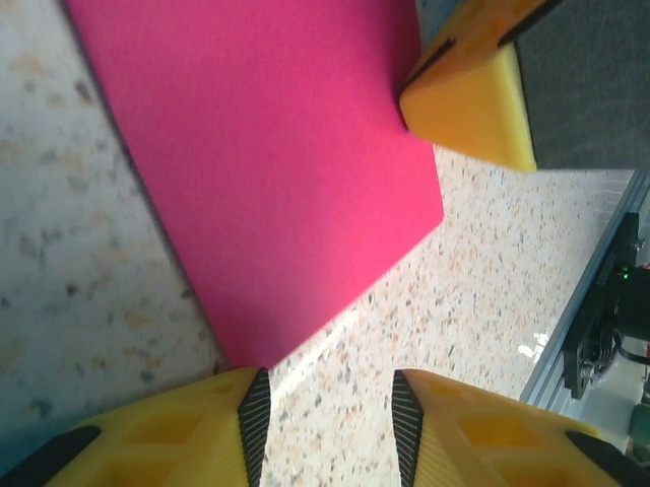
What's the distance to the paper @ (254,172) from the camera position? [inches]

3.5

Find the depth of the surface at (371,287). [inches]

4.9

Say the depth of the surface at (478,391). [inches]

3.0

